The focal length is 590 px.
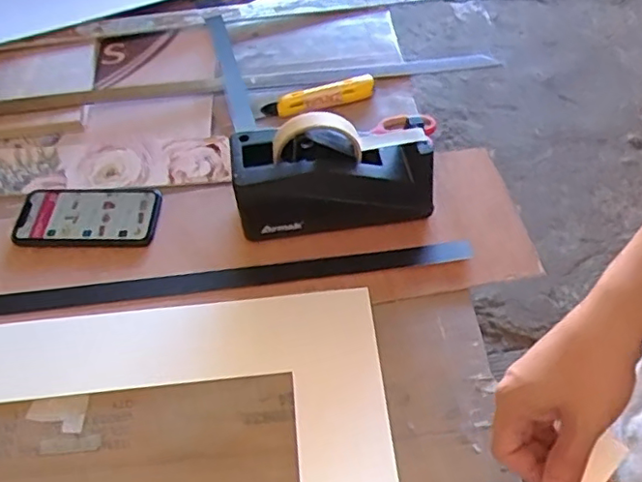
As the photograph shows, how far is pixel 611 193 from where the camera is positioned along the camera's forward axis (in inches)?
63.66

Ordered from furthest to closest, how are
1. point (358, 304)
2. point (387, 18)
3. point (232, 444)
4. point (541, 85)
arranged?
point (541, 85)
point (387, 18)
point (358, 304)
point (232, 444)

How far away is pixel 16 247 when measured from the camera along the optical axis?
2.066 feet

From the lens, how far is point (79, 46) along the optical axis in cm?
82.7

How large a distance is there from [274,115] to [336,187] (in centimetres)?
22.2

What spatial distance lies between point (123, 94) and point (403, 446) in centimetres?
54.3

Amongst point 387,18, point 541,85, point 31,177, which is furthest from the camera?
point 541,85

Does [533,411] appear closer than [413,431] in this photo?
Yes

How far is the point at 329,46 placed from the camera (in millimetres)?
833

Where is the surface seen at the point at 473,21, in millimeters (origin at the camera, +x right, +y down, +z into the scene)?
(553, -795, 2146)

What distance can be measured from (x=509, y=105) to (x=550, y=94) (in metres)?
0.186

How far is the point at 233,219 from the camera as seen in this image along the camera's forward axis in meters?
0.647

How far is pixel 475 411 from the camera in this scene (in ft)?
1.689

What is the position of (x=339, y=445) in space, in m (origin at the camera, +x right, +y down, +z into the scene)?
(0.016, 0.174, 0.505)

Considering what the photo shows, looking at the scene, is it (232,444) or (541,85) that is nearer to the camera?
(232,444)

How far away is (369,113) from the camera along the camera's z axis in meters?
0.761

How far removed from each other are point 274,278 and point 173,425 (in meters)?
0.169

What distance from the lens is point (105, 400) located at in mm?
535

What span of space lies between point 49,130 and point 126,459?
43.0cm

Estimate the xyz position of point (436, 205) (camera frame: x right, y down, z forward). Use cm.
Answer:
(12.6, -3.8, 64.2)

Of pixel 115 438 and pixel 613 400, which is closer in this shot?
pixel 613 400

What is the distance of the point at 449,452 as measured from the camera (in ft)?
1.630

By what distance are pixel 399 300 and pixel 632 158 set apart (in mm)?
1412
